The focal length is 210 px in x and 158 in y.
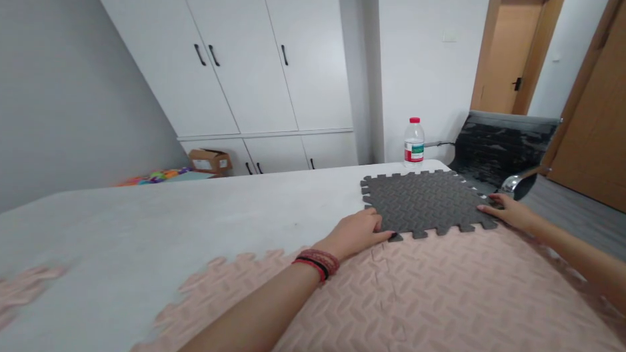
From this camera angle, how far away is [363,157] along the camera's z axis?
2286 mm

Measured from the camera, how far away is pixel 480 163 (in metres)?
0.977

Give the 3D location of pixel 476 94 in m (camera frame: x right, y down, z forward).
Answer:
(1.050, -0.699, 1.045)

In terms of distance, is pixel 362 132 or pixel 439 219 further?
pixel 362 132

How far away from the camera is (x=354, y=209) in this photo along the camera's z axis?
1.703 ft

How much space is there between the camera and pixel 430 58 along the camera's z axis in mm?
887

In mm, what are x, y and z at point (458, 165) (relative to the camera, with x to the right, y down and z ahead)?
(899, -64, 1123)

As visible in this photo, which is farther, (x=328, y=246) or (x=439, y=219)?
(x=439, y=219)

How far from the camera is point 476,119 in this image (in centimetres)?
91.4

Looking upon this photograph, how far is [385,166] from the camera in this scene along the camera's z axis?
0.698 m

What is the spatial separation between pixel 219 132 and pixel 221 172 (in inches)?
13.57

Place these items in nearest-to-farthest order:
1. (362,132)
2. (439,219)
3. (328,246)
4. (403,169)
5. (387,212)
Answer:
(328,246)
(439,219)
(387,212)
(403,169)
(362,132)

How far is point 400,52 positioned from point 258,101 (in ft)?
3.016

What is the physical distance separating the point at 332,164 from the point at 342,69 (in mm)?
882

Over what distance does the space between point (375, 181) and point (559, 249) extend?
1.412 ft

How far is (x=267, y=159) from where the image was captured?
1.712 m

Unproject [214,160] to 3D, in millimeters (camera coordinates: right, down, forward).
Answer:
(-565, -138, 1499)

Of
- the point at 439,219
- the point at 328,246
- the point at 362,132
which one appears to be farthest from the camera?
the point at 362,132

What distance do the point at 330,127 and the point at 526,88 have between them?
3.195 meters

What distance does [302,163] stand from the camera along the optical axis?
1.681 m

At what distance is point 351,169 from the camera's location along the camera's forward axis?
723 mm

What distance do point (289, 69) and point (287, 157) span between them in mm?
789
